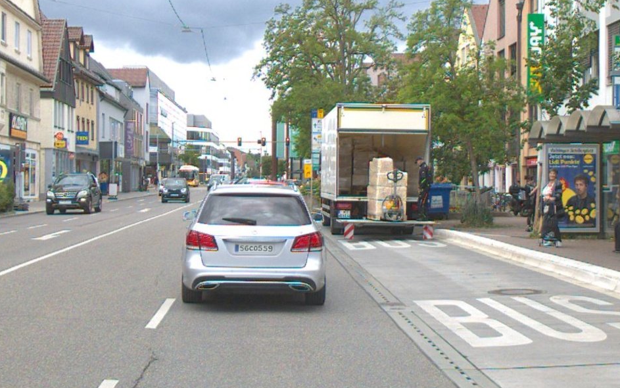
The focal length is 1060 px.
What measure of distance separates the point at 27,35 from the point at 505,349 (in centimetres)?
5375

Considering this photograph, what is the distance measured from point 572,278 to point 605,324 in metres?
5.24

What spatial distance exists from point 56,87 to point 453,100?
40009mm

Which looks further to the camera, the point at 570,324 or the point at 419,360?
the point at 570,324

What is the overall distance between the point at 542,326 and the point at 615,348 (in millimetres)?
1540

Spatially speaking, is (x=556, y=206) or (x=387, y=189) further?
(x=387, y=189)

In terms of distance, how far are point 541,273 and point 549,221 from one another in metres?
5.16

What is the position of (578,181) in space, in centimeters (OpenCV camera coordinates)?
(642, -28, 2570)

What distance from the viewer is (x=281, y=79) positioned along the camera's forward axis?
7946cm

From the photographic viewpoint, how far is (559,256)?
18.6 metres

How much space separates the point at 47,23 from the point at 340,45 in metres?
21.8

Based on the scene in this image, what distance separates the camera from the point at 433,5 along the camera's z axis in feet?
118

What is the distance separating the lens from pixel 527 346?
10137mm

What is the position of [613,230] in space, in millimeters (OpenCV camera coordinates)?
(7296, 841, 25855)

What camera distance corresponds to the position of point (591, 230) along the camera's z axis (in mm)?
25714

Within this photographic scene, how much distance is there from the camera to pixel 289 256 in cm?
1235

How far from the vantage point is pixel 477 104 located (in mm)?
35168

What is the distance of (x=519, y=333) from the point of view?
11002 mm

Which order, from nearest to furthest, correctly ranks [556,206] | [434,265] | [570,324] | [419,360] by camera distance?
1. [419,360]
2. [570,324]
3. [434,265]
4. [556,206]

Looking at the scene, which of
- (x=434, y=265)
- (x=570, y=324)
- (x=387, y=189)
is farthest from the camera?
(x=387, y=189)

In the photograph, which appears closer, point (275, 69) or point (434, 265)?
point (434, 265)

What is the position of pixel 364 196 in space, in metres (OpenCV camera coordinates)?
(1.50, 0.06, 29.32)

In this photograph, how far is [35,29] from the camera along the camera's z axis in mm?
61673
